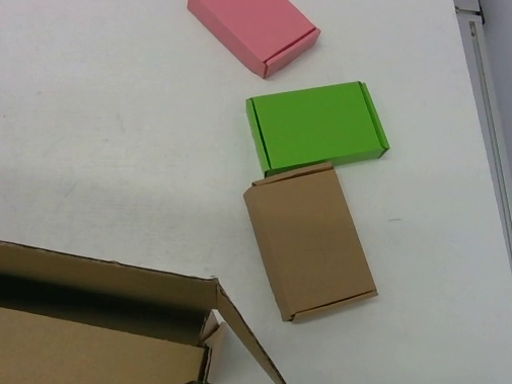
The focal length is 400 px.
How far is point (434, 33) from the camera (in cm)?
47.0
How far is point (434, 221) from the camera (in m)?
0.407
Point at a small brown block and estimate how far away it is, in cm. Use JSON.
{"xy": [308, 239], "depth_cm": 35.5}
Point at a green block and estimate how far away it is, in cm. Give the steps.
Location: (315, 126)
Edge pixels: (254, 137), (378, 118)
Size in pixels = sqrt((378 - 254)^2 + (137 - 118)^2) = 125 px
Physical size ≈ 12.7 cm
Depth = focal length * physical size / size in pixels = 400 * 12.7 / 125 = 40.6 cm
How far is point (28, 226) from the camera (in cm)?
35.1
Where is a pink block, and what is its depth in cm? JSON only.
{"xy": [252, 24], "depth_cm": 40.6}
